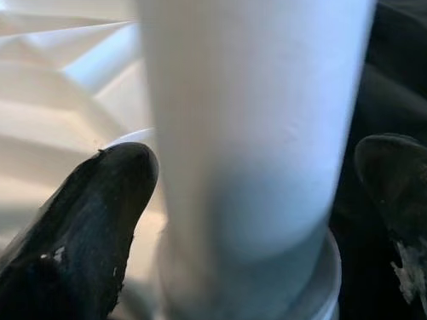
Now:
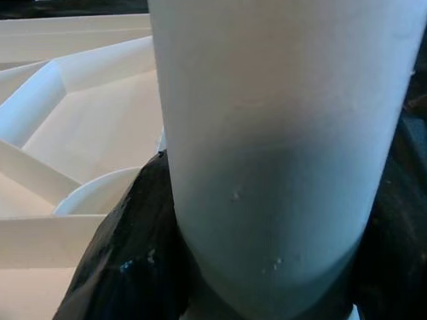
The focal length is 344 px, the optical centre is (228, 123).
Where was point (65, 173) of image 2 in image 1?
[124, 123]
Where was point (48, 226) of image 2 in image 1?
hidden
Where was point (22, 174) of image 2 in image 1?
[90, 117]
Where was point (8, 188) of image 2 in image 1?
[77, 126]
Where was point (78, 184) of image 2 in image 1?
[131, 134]
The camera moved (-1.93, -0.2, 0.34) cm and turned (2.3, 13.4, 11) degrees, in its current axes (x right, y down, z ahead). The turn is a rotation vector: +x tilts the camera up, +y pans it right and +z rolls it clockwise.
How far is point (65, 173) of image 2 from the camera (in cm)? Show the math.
Match in image 1: (124, 123)
Lens distortion: small
With the camera's turn undone = (124, 123) rotated by (-2.3, -13.4, -11) degrees = (31, 168)
Disparity in x = 31 - 65 = -34 px
Pixels from centre = 31 - 228 = -197 px
Depth = (focal length × move right - pixels from centre × move ahead) / disparity = (344 × (-1.93) - (-197) × 0.34) / (-34) = (-663.92 - (-66.98)) / (-34) = -596.94 / (-34) = 17.6 cm
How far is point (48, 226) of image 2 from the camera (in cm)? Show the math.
Match in image 1: hidden, so can't triangulate
Estimated depth ≈ 13.6 cm
